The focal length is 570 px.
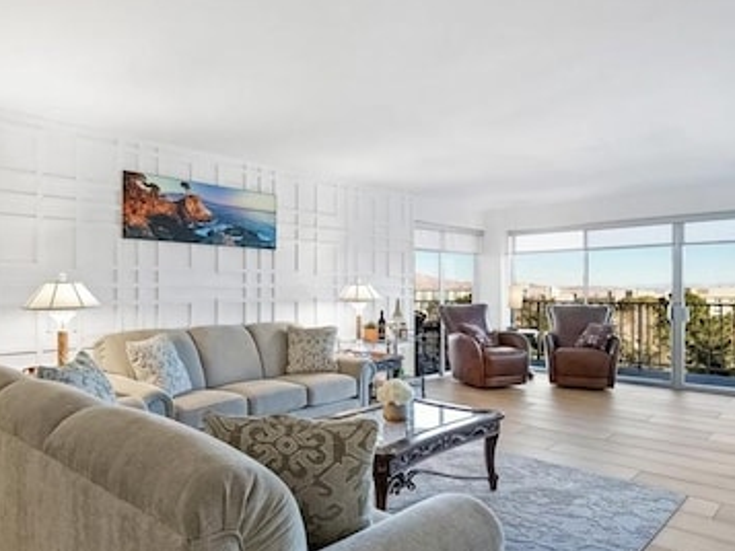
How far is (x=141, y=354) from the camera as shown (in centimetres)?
368

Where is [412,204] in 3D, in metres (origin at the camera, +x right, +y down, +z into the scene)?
(0.52, -0.90, 7.36)

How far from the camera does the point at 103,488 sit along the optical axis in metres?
1.16

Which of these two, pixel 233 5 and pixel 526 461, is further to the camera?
pixel 526 461

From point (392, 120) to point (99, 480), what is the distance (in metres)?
3.35

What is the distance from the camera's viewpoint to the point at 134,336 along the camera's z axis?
3.99 metres

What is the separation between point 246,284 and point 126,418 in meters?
3.91

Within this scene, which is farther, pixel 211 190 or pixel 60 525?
pixel 211 190

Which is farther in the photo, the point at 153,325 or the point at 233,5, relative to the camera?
the point at 153,325

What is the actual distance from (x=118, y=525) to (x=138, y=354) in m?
2.78

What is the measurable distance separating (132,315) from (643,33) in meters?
3.72

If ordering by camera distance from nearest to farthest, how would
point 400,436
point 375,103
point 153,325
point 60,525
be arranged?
point 60,525 → point 400,436 → point 375,103 → point 153,325

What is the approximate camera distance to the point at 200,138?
14.2 ft

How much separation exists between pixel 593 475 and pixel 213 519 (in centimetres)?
339

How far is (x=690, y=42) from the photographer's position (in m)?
2.96

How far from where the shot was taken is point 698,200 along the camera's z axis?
23.5ft

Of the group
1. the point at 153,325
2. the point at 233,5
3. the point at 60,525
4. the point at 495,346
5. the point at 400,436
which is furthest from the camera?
the point at 495,346

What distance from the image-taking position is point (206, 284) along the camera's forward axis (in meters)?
4.80

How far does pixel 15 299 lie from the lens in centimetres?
357

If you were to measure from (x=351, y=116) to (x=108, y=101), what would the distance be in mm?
1603

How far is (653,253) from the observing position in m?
7.65

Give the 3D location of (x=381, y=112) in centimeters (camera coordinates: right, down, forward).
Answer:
(7, -110, 386)

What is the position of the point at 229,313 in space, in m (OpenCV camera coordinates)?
(-1.28, 0.35, 5.00)
